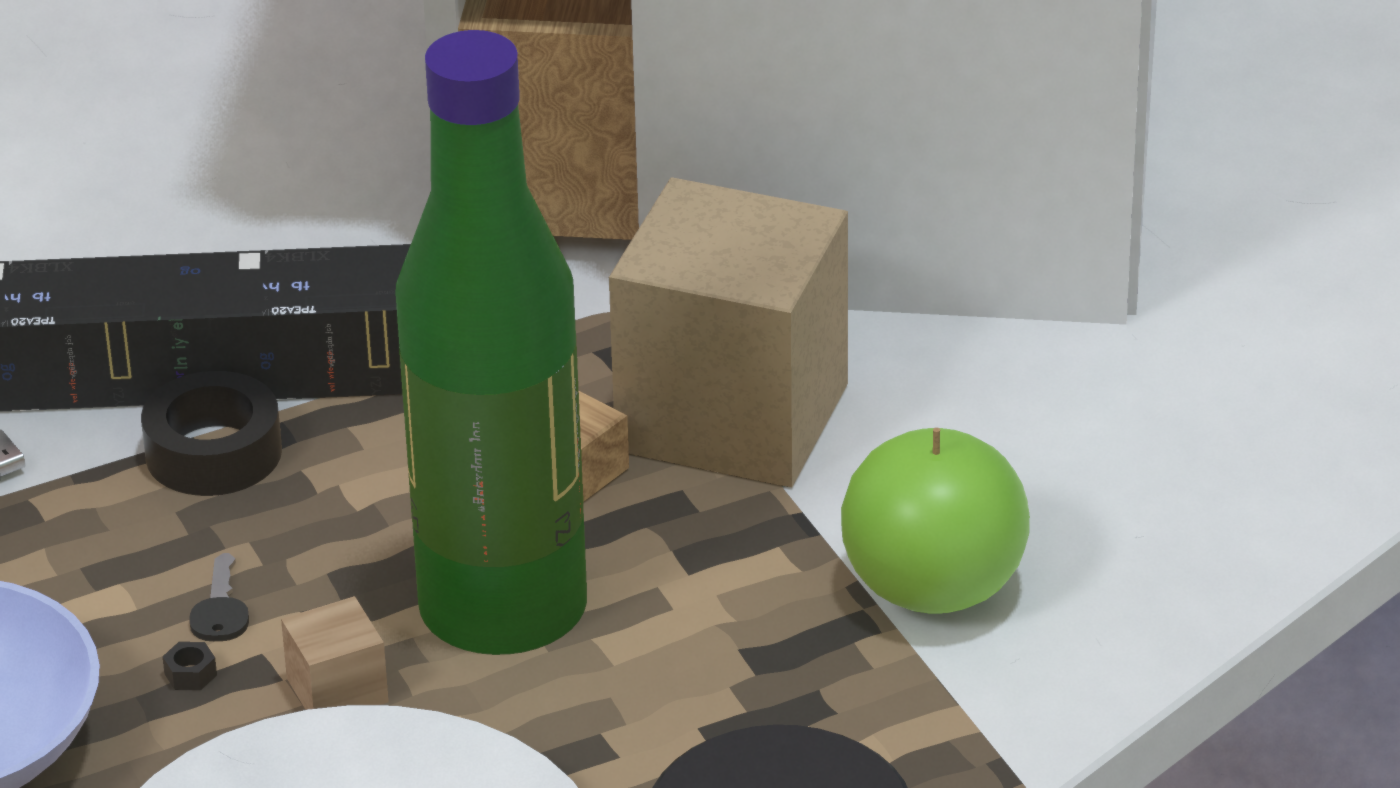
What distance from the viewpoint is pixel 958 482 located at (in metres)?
1.60

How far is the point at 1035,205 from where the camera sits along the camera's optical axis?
174.0 cm

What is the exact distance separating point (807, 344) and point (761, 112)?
10.3cm

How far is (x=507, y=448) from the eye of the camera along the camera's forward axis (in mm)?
1568

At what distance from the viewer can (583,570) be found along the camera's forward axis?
5.352ft

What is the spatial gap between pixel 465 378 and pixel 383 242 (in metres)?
0.28

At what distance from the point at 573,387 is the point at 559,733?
0.391 feet

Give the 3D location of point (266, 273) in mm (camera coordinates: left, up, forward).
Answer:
(162, 45, 1735)

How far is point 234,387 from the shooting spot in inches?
67.58

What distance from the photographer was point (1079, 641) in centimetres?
162.4

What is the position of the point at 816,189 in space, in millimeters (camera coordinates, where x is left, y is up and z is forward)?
(-44, 77, 1747)

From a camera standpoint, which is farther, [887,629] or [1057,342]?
[1057,342]

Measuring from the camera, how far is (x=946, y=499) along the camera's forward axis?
1.60 meters

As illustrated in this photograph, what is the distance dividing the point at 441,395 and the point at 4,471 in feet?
0.73

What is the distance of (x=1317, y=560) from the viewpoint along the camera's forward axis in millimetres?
1657

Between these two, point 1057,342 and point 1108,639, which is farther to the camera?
point 1057,342
